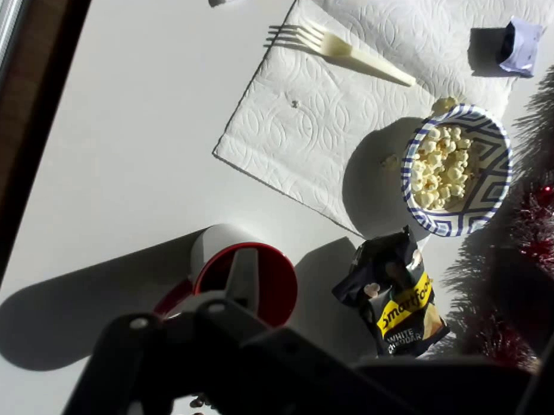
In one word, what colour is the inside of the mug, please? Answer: Red
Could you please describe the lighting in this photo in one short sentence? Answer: Strong, bright light from one side casts long, dark shadows.
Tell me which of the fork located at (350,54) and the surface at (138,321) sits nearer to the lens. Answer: Of the fork located at (350,54) and the surface at (138,321), nearest the camera position is the surface at (138,321).
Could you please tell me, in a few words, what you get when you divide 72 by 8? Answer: The result is 9.
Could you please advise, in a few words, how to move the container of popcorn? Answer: Keep it upright and lift gently.
